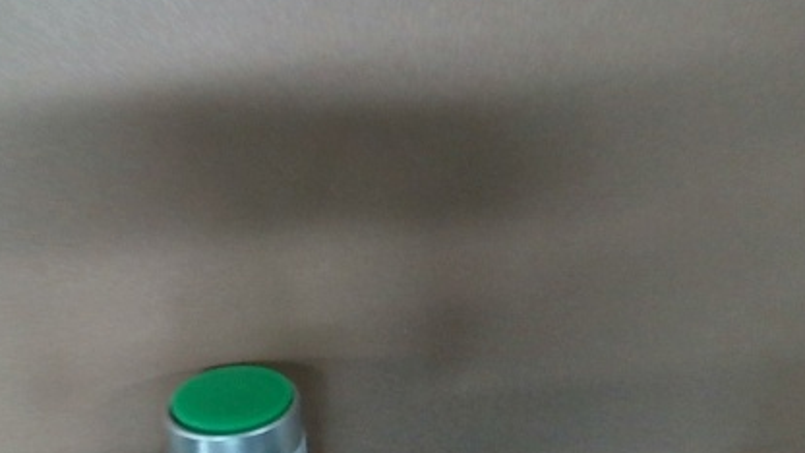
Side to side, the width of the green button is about 24 mm.
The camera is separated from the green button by 152 mm.
